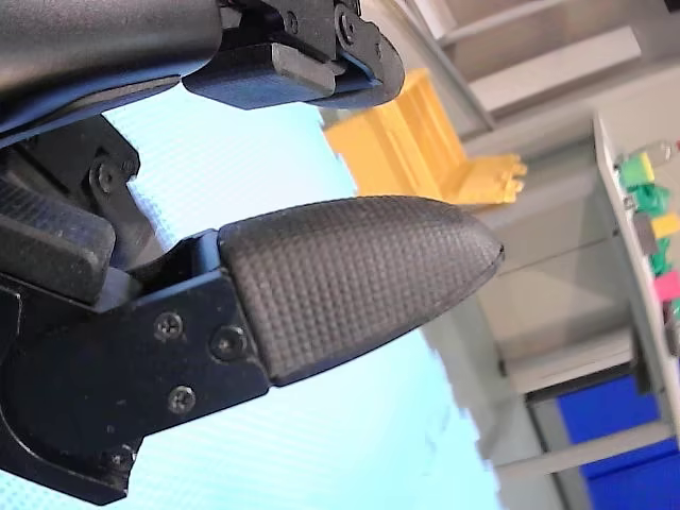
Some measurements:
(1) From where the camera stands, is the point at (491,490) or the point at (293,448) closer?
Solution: Pretty sure it's the point at (293,448).
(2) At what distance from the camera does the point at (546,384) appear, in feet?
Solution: I'd say 8.5 ft.
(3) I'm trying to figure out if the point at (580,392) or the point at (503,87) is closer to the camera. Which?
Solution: Looks like the point at (503,87).
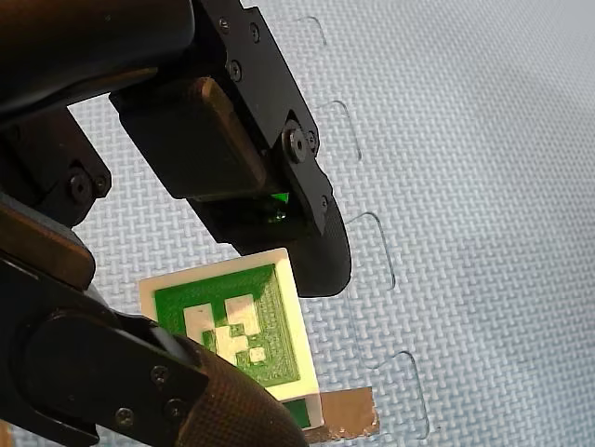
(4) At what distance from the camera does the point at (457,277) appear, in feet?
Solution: I'd say 0.8 ft.
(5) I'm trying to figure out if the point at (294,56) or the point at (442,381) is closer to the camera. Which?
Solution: Looks like the point at (442,381).
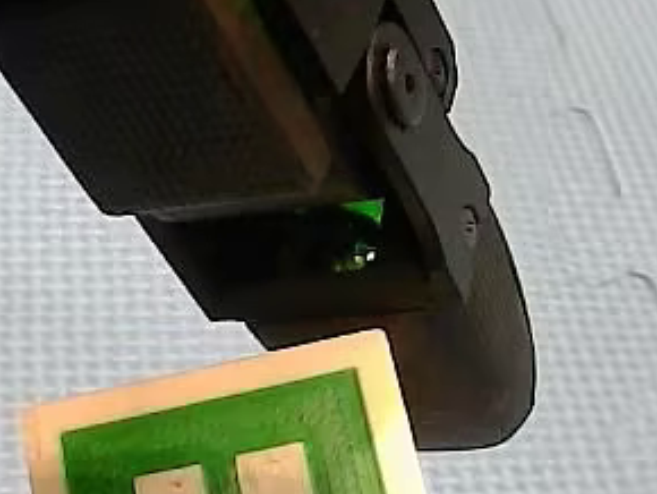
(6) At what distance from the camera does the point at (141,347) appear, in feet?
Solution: I'd say 1.0 ft.
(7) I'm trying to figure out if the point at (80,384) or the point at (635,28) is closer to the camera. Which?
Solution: Looks like the point at (80,384).
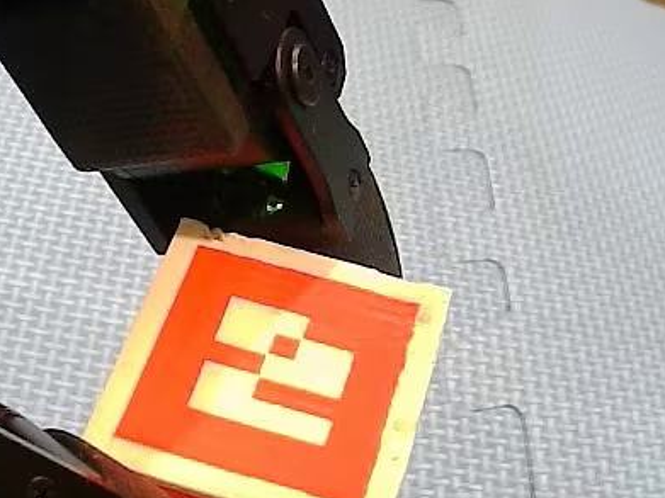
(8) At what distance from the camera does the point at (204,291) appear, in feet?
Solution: I'd say 0.4 ft.
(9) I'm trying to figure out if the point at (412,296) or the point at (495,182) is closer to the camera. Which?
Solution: Looks like the point at (412,296).
